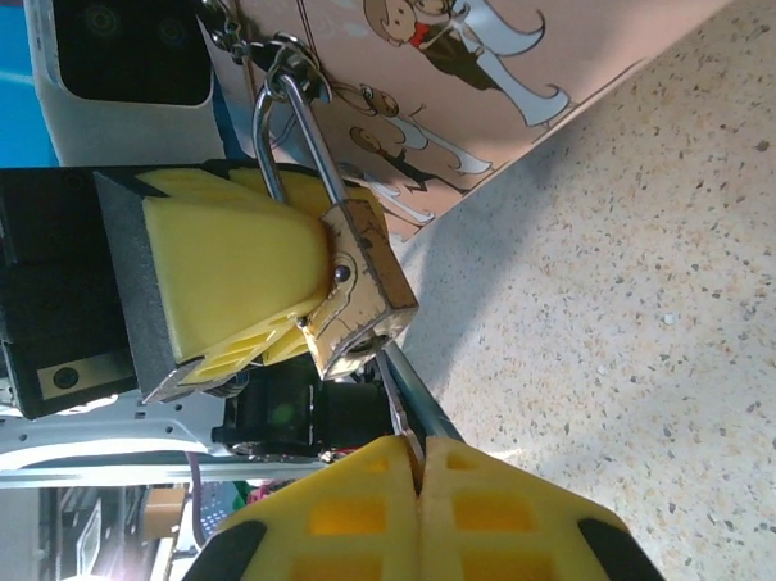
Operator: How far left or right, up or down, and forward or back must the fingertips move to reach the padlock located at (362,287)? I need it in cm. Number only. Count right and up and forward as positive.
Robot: (-1.1, +3.0, +1.4)
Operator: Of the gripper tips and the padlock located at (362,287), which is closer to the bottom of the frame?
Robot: the gripper tips
